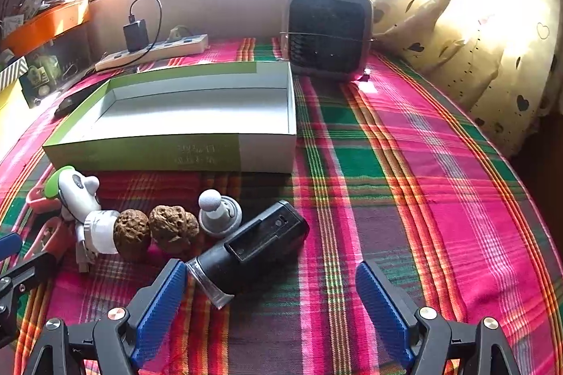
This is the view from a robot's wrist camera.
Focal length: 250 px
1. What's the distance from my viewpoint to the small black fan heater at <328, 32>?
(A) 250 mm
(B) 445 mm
A
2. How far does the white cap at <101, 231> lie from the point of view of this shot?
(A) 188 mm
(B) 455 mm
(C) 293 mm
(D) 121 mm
D
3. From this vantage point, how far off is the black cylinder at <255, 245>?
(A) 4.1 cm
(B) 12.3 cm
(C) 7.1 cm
B
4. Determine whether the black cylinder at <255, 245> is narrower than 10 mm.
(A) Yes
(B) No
B
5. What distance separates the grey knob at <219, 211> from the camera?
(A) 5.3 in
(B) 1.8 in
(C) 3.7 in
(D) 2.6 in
A
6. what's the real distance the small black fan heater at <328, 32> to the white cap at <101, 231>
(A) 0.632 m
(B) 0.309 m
B
